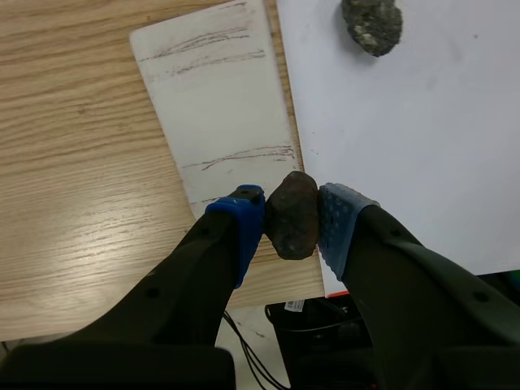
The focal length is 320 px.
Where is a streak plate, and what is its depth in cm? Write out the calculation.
Location: (220, 106)
Edge pixels: (161, 125), (280, 87)
Apparent span = √((280 − 161)² + (125 − 87)²) = 125 px
Real span ≈ 6.1 cm
Depth = focal length × real span ÷ apparent span = 320 × 6.1 ÷ 125 = 15.6 cm
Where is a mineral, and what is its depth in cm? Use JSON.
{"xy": [292, 218], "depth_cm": 12.8}
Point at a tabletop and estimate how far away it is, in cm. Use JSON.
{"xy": [74, 162], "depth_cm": 18.2}
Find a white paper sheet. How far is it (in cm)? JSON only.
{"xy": [422, 122], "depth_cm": 16.7}
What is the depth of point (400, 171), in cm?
17.9
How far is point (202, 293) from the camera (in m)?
0.088
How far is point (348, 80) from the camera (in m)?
0.159
